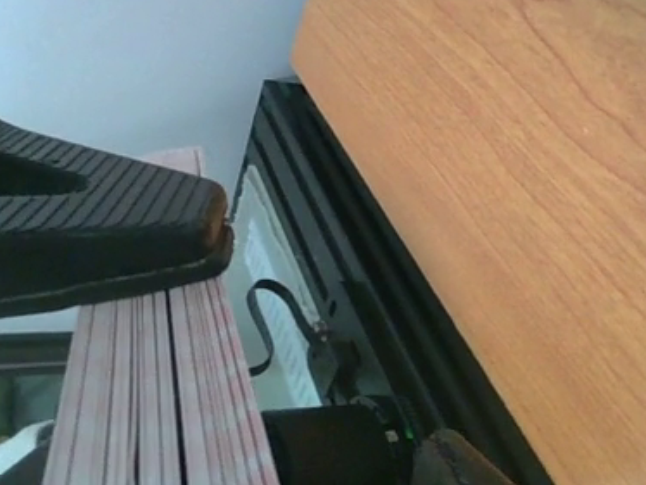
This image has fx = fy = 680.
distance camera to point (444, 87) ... 30 cm
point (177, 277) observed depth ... 7 cm
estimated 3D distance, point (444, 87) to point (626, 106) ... 10 cm
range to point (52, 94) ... 46 cm
